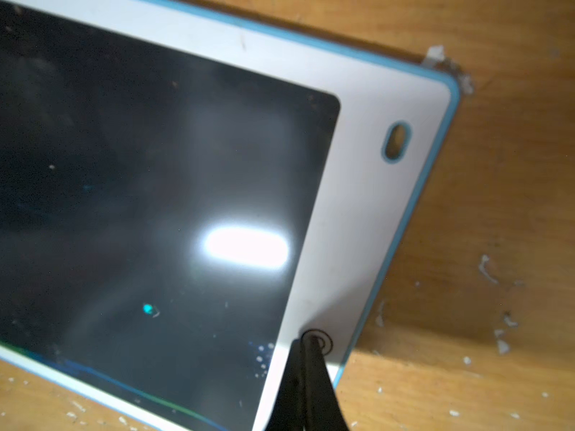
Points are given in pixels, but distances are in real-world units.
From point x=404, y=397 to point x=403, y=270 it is 0.06 meters.
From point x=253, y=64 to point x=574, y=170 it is 0.09 meters.
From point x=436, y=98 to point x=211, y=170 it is 0.07 meters.
